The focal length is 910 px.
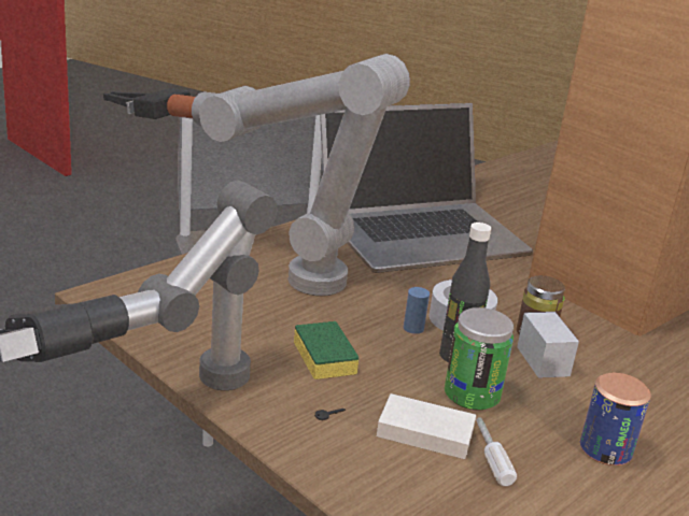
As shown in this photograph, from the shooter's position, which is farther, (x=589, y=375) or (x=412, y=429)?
(x=589, y=375)

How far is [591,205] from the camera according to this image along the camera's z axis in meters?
1.596

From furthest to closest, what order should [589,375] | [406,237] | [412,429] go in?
[406,237]
[589,375]
[412,429]

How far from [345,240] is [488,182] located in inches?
26.94

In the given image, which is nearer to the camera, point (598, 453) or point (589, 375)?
point (598, 453)

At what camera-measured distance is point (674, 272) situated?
157.9 centimetres

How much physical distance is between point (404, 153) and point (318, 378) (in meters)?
0.717

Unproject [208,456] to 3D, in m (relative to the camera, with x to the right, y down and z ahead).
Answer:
(-0.368, 0.537, 2.466)

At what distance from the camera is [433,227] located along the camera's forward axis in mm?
1886

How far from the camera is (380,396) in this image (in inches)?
53.39

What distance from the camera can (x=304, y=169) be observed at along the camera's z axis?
2.652m

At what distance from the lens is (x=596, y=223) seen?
5.237 feet

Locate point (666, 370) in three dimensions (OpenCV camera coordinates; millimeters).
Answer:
(530, 185, 1499)

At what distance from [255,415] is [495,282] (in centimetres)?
62.4

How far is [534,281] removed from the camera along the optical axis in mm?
1517

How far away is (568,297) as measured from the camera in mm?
1680

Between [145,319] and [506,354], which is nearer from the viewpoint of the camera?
[145,319]

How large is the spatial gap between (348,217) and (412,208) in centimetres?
38.7

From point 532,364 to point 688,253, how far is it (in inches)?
14.56

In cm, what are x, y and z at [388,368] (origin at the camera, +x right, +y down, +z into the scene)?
(6.8, 17.2, 142.5)

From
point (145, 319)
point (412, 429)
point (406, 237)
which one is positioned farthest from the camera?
point (406, 237)

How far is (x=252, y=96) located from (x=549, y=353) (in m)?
0.649

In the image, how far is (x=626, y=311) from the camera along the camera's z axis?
1596 mm
